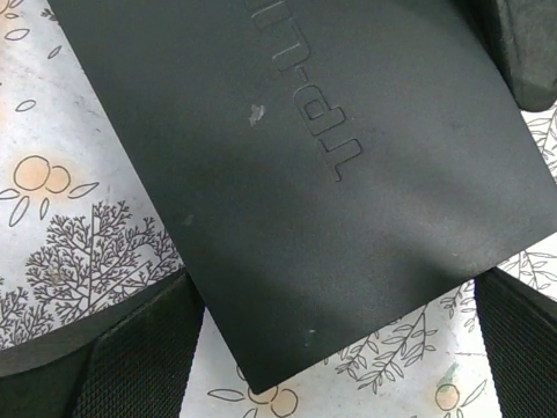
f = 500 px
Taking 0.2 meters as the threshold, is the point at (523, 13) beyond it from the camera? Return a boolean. False
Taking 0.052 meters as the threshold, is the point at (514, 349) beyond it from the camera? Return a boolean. True
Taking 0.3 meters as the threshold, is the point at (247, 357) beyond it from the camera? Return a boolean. False
